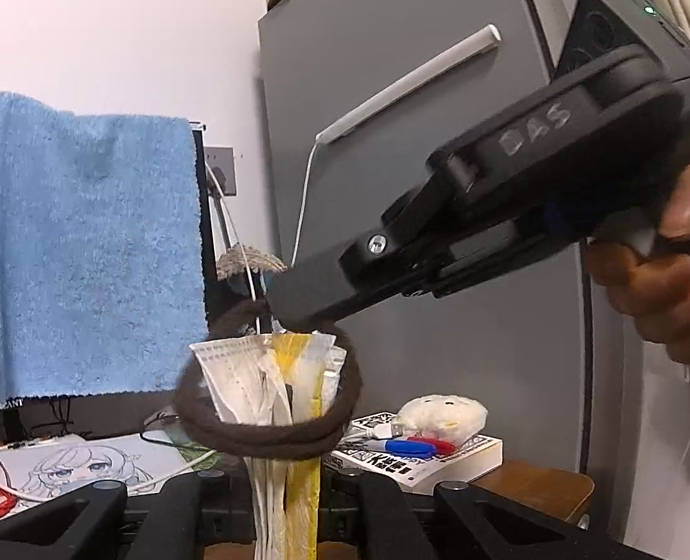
At what distance from the camera does the spot at pixel (403, 122) appear?
A. 539 mm B. 82 mm C. 154 mm D. 288 mm
-> A.
From the camera, how far is the spot at pixel (37, 257)?
A. 467 mm B. 141 mm C. 256 mm
-> A.
Can you tell how far the spot at pixel (533, 314) is from the camera?
A. 440 mm B. 640 mm
-> A.
The spot at pixel (151, 140) vs the spot at pixel (539, 159): how much deeper into the scene is the first?
A. 78 mm B. 144 mm C. 497 mm D. 268 mm
-> C.
Less than 290 mm from the camera: is that where the spot at pixel (32, 30) is?
A. No B. Yes
-> A.
